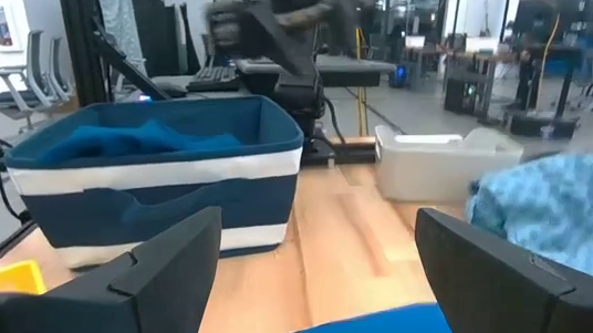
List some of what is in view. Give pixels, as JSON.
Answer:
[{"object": "white band", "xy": [162, 179]}]

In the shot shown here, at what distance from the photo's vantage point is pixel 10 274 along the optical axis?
0.918 feet

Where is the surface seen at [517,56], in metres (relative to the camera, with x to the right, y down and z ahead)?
(2.611, -1.296, 4.201)

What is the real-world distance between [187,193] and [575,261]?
0.36 meters

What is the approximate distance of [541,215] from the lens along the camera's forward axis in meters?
0.37

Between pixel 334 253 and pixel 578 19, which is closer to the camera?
pixel 334 253

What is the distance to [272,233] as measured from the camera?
0.39 metres

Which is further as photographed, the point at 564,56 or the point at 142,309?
the point at 564,56

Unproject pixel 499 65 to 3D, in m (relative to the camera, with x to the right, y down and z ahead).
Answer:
(2.520, -1.250, 4.413)

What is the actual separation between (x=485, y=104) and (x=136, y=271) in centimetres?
512.3

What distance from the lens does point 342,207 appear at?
511mm

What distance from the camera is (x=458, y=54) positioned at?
15.505 ft

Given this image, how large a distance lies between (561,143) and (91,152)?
167.22 inches

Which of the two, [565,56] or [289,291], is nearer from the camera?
[289,291]

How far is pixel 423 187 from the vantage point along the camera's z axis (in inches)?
20.43

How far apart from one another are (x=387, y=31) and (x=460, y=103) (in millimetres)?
1429

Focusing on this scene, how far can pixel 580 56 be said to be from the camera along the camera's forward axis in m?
3.72

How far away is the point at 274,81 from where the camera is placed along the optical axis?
0.98m
